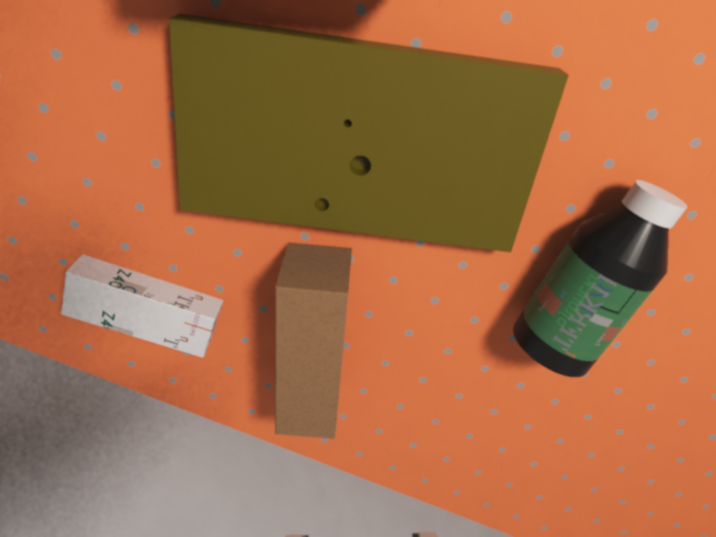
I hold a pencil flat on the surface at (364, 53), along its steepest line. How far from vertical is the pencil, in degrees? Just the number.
90
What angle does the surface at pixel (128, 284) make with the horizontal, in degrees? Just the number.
90
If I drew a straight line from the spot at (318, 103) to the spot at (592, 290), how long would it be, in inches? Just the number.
7.4
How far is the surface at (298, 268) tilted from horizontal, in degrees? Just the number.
90
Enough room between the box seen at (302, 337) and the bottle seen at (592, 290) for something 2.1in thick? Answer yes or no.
Yes.
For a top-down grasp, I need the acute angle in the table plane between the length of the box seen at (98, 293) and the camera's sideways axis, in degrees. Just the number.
22
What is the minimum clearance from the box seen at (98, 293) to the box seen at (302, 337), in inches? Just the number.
1.8
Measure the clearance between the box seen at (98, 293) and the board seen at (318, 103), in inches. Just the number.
2.7
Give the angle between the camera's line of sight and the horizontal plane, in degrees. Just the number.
58
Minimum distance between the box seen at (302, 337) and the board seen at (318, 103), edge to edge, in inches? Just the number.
0.8
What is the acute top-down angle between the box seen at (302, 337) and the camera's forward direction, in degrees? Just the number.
2
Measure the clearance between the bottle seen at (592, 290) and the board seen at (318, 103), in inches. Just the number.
1.1
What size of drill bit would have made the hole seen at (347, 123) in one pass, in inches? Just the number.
0.2
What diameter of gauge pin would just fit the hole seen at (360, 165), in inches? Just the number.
0.5
